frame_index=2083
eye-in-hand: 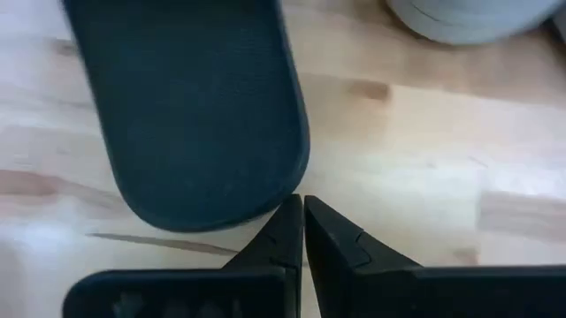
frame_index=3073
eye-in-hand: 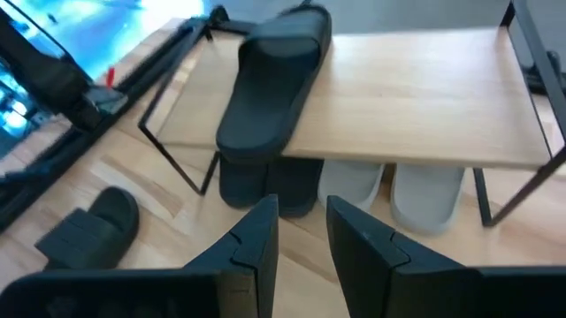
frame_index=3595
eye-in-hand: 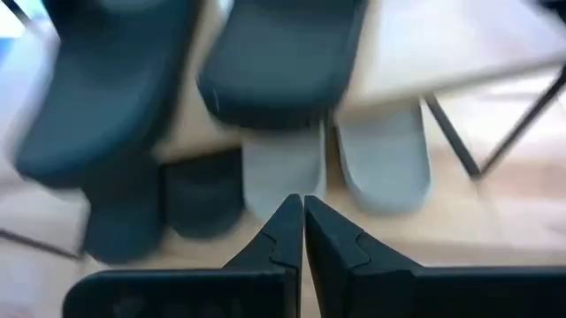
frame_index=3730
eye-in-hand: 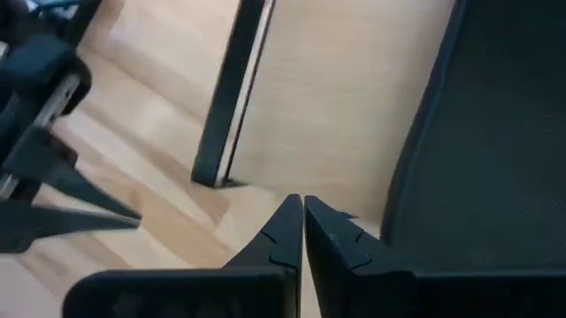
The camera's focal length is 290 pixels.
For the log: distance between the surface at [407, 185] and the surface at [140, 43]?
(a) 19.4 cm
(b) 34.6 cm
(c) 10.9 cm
b
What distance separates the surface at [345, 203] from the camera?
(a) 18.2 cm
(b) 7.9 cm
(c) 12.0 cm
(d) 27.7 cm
d
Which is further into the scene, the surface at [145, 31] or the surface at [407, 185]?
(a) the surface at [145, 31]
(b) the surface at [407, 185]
a
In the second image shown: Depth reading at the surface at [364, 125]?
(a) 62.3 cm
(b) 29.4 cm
b
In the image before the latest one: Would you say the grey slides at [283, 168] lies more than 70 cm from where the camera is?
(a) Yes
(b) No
b
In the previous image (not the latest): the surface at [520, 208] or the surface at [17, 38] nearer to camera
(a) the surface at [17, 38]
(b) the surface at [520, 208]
b
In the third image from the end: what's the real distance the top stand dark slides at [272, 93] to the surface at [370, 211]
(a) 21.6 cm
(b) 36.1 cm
a
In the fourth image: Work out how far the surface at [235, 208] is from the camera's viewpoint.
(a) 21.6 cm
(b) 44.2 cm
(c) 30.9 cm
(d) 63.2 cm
c
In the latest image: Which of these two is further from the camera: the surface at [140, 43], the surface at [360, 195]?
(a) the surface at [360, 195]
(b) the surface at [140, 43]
b
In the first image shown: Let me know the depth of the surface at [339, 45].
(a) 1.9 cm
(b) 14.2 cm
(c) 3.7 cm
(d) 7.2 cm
b
